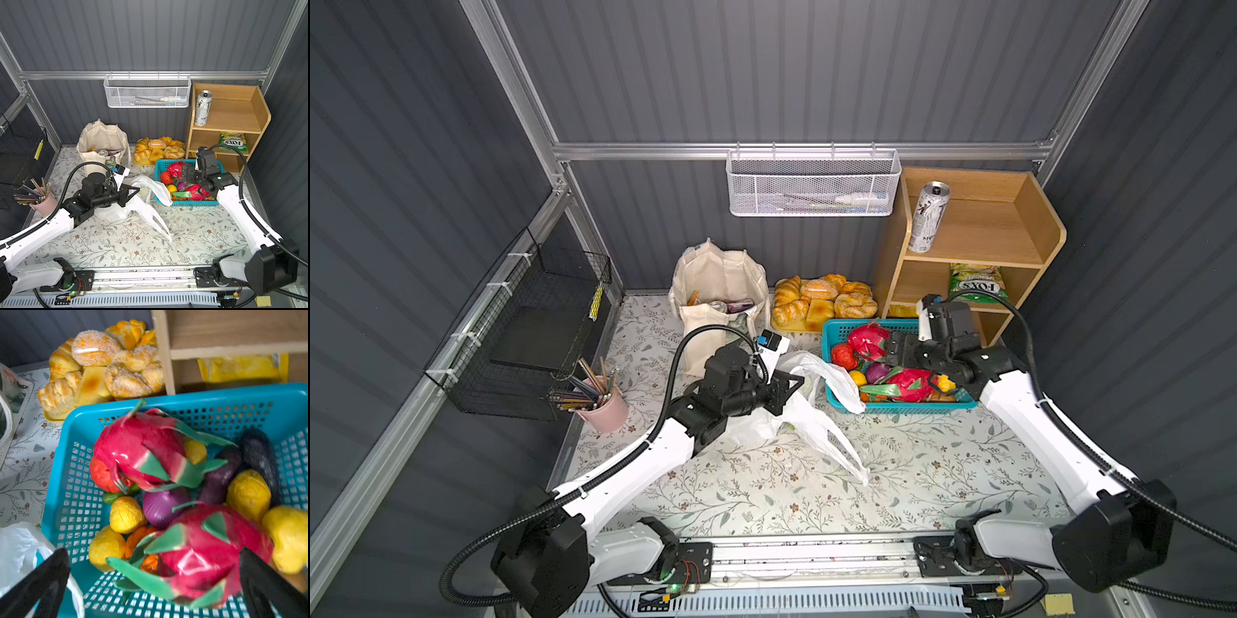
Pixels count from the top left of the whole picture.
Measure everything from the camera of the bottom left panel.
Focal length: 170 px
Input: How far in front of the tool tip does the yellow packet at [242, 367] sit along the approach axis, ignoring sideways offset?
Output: approximately 0.275 metres
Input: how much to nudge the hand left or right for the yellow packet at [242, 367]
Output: 0.158 metres to the right
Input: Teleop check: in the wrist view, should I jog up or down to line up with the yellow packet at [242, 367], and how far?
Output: 0.088 metres up
